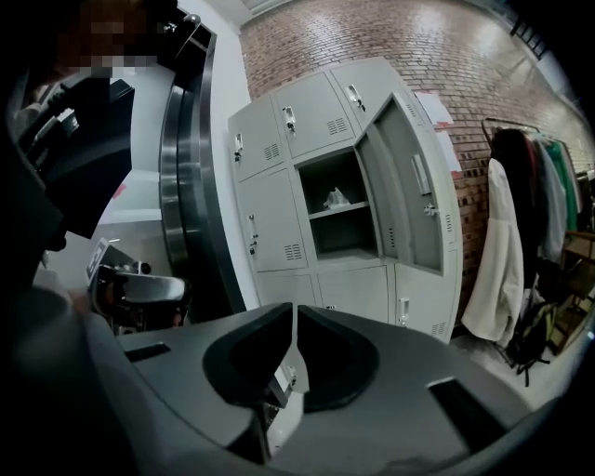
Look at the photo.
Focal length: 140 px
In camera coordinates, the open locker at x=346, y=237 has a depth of 858 mm.
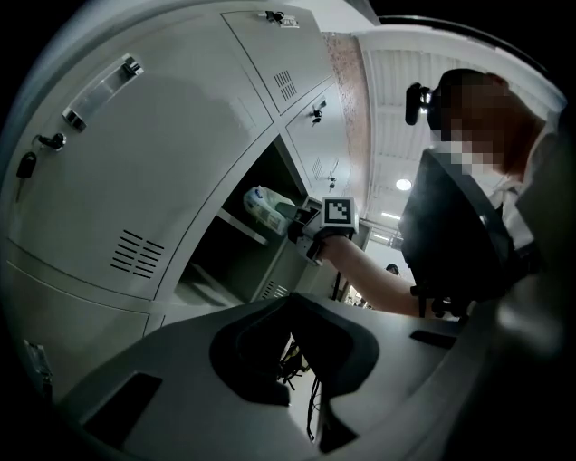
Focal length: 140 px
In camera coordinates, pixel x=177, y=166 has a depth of 152 mm.
